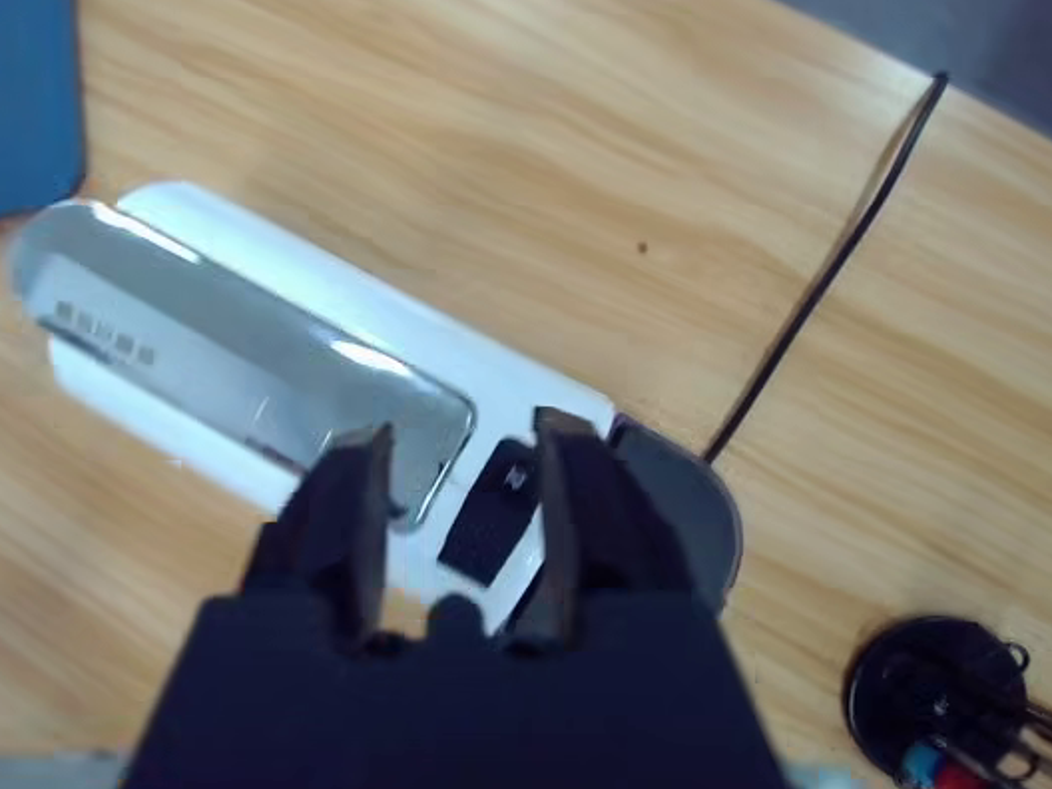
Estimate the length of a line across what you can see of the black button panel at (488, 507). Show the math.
Real span ~ 2.1 cm
Endpoints: (466, 495), (526, 527)
Span in the image = sqrt((526 - 466)**2 + (527 - 495)**2) = 68 px
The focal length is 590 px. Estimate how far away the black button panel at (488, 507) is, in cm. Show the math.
Distance from the camera = focal length * real span / span in the image = 590 * 2.1 / 68 = 18.2 cm
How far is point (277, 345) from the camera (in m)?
0.192
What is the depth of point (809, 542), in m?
0.383
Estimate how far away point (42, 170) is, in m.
0.440
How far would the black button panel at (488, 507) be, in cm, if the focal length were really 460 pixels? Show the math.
Distance from the camera = focal length * real span / span in the image = 460 * 2.1 / 68 = 14.2 cm
